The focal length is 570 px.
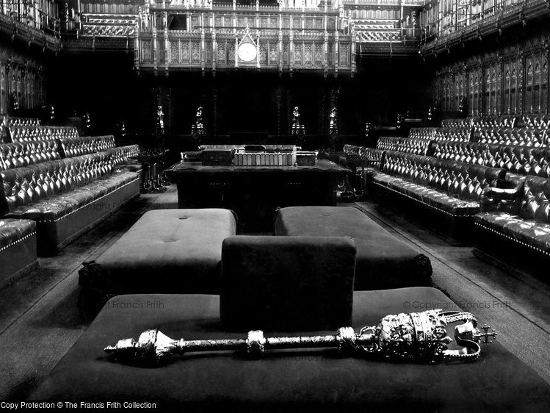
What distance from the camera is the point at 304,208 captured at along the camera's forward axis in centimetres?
573

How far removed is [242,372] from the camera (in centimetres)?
183

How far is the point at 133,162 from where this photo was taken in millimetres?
12395

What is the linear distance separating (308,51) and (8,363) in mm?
13472

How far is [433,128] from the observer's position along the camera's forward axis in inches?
485

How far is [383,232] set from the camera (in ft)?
15.3

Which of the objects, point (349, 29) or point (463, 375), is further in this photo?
point (349, 29)

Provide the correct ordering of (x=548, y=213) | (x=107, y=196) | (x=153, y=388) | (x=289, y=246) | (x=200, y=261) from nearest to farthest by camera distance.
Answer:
(x=153, y=388)
(x=289, y=246)
(x=200, y=261)
(x=548, y=213)
(x=107, y=196)

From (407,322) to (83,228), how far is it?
589 centimetres

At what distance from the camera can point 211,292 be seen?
12.0ft

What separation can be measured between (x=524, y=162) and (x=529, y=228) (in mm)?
2052

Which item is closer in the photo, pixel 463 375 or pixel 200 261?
pixel 463 375

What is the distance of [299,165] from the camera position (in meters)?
7.47

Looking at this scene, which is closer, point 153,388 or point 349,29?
point 153,388

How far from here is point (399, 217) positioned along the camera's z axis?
333 inches

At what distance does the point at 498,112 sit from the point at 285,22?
6900 mm

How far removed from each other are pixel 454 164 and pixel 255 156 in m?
2.67

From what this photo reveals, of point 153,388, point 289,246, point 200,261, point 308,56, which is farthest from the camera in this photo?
point 308,56

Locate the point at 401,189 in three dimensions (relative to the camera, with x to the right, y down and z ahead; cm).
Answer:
(192, -26, 866)

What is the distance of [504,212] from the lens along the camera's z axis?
5783 mm

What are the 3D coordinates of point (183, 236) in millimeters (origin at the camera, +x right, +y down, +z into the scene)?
(-684, 224, 4316)

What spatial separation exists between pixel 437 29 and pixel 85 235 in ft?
41.2

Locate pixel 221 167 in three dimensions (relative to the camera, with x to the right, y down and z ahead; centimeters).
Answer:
(-67, -48, 716)
